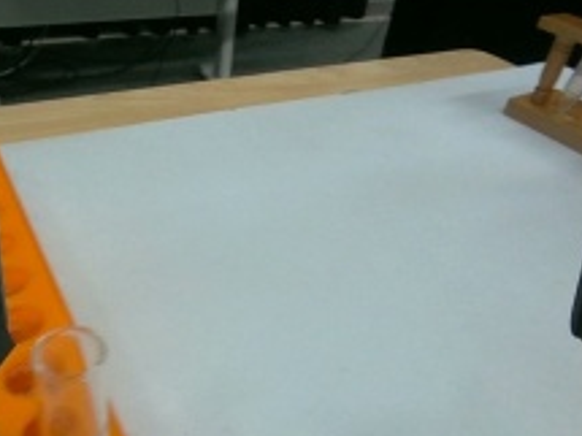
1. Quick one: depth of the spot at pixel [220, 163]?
Around 15.3 in
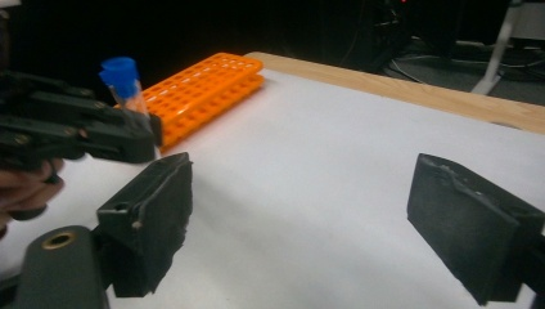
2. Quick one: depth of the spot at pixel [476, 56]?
Around 67.1 in
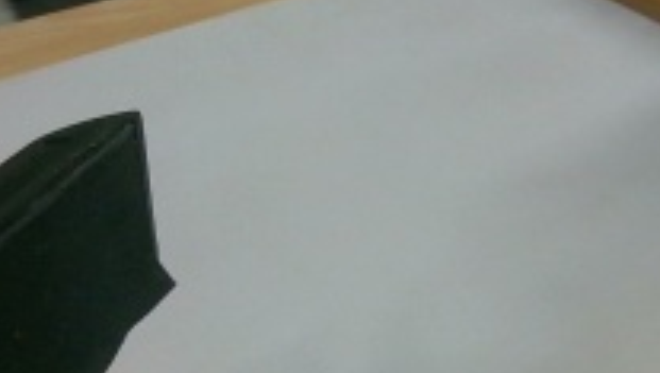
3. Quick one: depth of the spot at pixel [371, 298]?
Around 10.7 in
